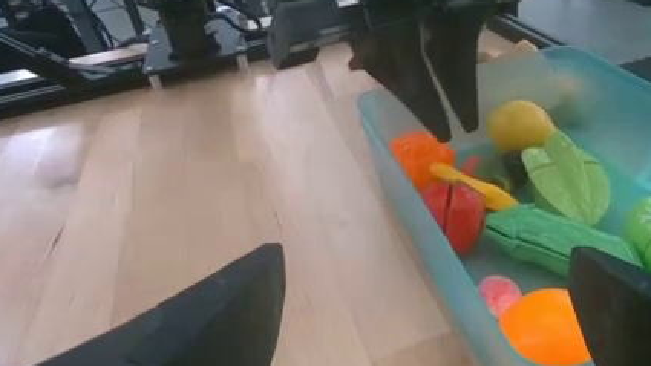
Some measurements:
[request] Which way, left or right, should you tell someone standing in front of the camera and facing it to turn so the green pod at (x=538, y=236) is straight ahead?
[reply] left
[request] If the left half of the photo were blacked out, could you still see the green pod?
[reply] yes
[request] Measuring sideways from the orange fruit at (x=538, y=322), which edge of the frame, right or left, could a ruler reach in the shortest distance?
[reply] right
